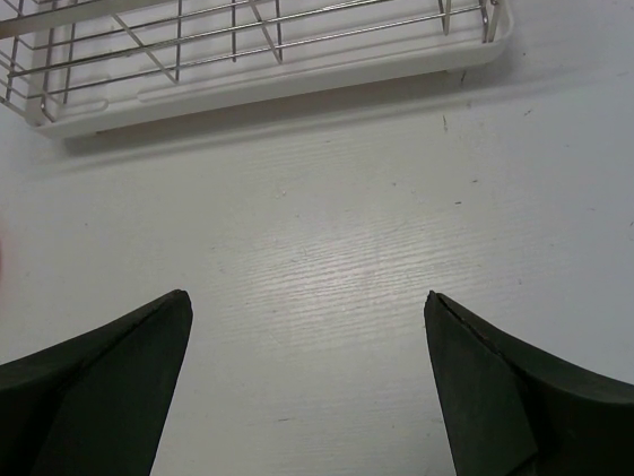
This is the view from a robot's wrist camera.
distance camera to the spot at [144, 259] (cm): 38.4
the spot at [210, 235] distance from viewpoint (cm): 37.6
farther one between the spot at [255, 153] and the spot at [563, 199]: spot at [255, 153]
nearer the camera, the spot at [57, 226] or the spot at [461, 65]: spot at [461, 65]
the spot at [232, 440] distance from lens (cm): 32.6
